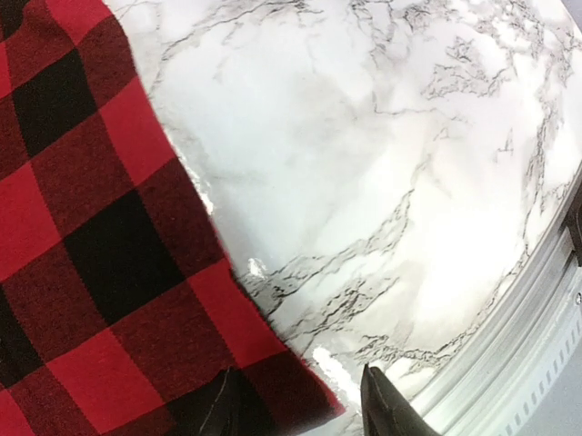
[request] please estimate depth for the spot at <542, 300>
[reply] 16 centimetres
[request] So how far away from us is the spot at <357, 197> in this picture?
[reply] 13 centimetres
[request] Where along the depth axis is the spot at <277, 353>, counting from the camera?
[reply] 10 centimetres
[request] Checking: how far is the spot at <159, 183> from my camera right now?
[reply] 10 centimetres
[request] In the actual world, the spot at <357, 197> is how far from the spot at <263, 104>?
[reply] 6 centimetres
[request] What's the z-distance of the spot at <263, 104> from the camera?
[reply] 12 centimetres
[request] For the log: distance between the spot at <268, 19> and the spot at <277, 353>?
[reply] 14 centimetres
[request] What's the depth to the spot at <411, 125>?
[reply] 14 centimetres
